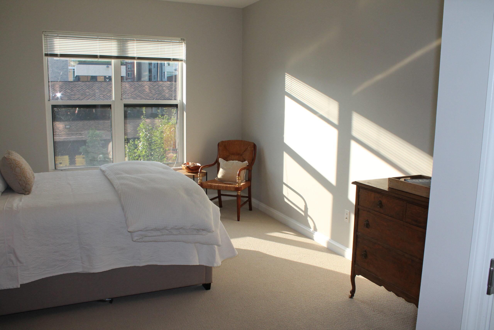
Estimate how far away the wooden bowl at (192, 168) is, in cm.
491.4
